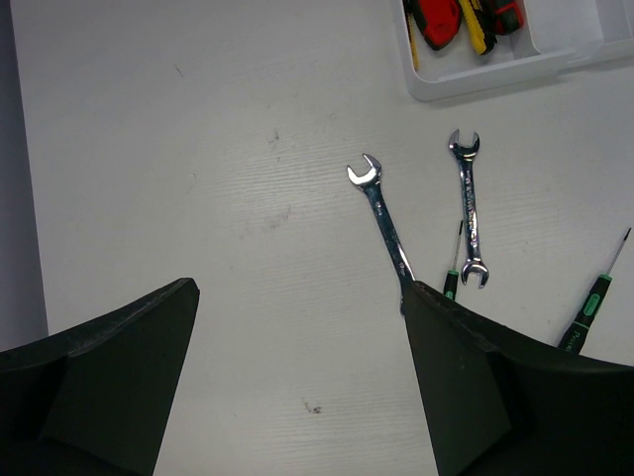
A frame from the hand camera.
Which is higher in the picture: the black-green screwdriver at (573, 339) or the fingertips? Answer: The fingertips
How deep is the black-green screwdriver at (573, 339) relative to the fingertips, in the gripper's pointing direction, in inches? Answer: Approx. 2.7 inches
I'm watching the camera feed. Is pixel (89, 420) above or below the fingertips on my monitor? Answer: Below
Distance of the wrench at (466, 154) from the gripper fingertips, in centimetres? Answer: Approx. 28.4 centimetres
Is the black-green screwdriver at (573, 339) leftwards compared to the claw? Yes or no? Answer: No
